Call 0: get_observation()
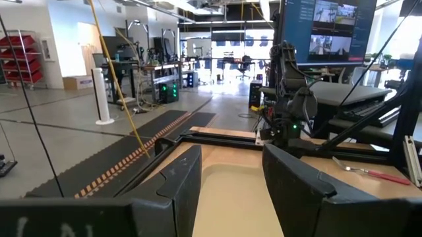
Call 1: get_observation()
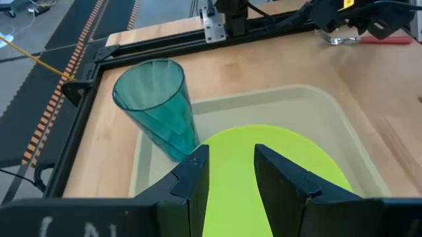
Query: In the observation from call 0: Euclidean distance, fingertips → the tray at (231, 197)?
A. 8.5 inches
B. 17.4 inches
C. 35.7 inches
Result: B.
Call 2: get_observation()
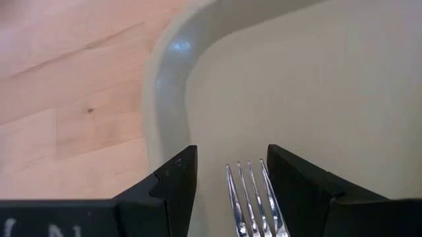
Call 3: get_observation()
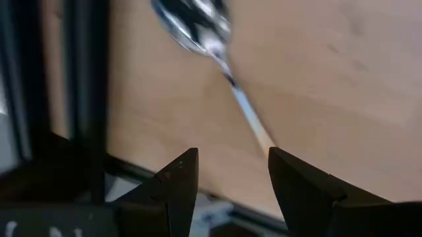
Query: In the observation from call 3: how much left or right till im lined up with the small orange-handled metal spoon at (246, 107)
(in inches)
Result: Right: 0.4 inches.
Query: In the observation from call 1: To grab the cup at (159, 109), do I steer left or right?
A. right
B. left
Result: B.
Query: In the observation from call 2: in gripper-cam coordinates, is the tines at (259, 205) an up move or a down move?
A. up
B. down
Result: B.
